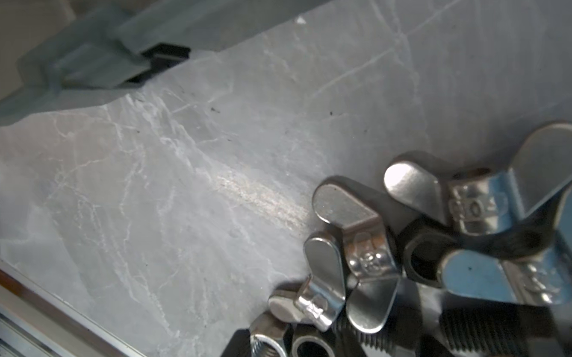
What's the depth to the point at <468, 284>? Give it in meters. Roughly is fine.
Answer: Approximately 0.09 meters.
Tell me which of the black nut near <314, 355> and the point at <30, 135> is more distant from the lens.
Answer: The point at <30, 135> is farther.
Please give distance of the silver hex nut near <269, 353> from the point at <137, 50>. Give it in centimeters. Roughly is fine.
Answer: Somewhere around 13 centimeters.
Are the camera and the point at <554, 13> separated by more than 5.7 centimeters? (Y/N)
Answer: Y
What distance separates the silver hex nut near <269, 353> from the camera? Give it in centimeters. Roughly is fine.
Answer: Around 14 centimeters.
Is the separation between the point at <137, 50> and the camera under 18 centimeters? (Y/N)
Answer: Y
